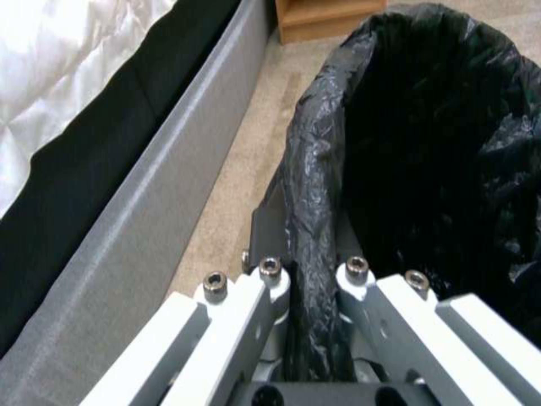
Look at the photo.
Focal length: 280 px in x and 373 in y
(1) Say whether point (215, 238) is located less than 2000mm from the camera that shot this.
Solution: Yes
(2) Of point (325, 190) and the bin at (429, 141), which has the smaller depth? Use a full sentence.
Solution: Looking at point (325, 190) and the bin at (429, 141), the camera sits closer to point (325, 190).
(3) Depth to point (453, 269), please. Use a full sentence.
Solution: The estimated depth of point (453, 269) from the camera is 214mm.
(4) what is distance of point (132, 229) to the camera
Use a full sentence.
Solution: From the viewpoint of this photo, point (132, 229) is 471mm away.
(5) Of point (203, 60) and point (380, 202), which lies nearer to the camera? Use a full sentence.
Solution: Of point (203, 60) and point (380, 202), the shallower in depth is point (380, 202).
